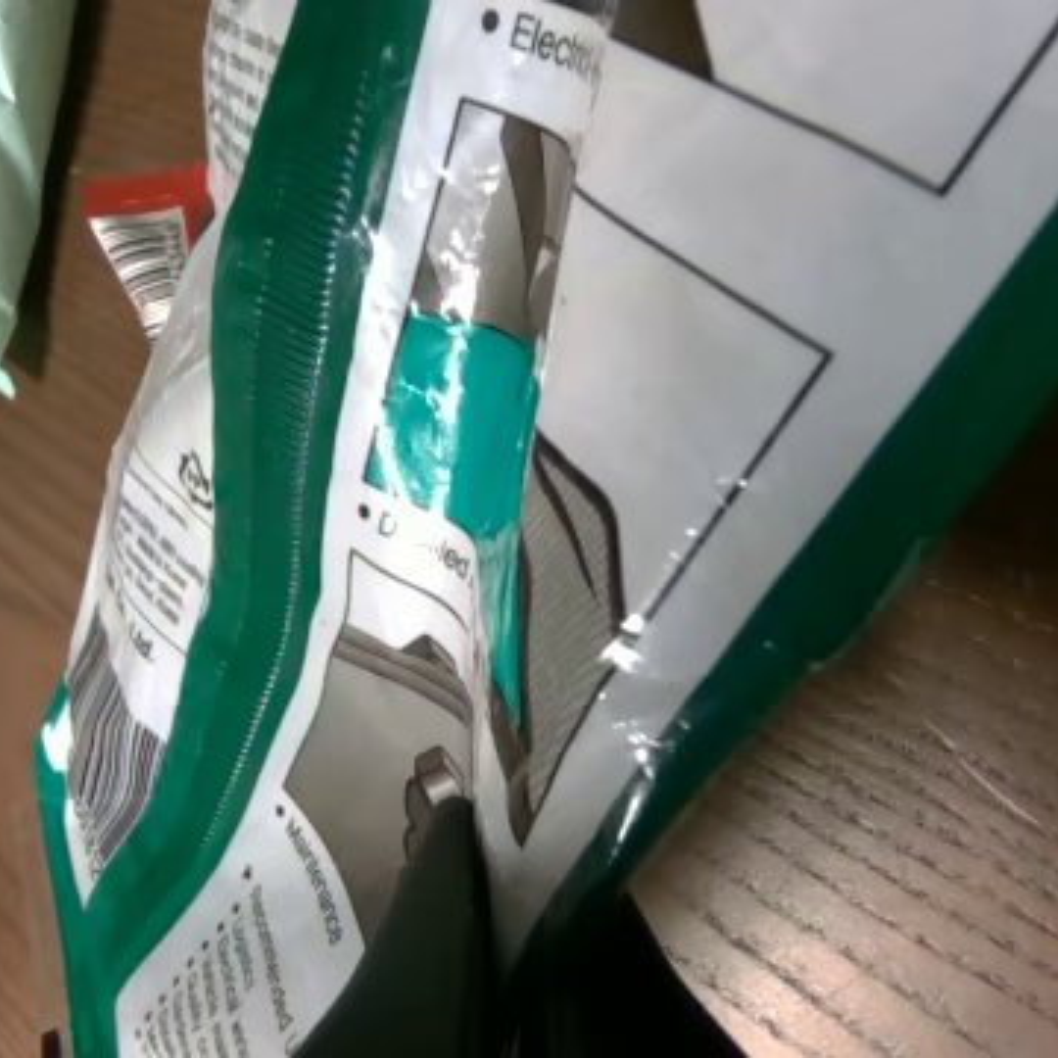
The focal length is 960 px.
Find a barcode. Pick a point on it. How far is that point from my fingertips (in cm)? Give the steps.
Where the fingertips would meet: at (486, 875), depth ~ 9.5 cm
Barcode: at (139, 236), depth ~ 18.2 cm
Forward = object depth - fingertip depth = 18.2 - 9.5 = 8.7 cm
Right of the fingertips ~ -6.6 cm
Down from the fingertips ~ -9.0 cm
Straight-line distance = sqrt(forward**2 + right**2 + down**2) = sqrt(8.7**2 + (-6.6)**2 + (-9.0)**2) = 14.2 cm
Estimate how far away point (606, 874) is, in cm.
7.4
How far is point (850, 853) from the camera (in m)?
0.130
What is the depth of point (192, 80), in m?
0.178
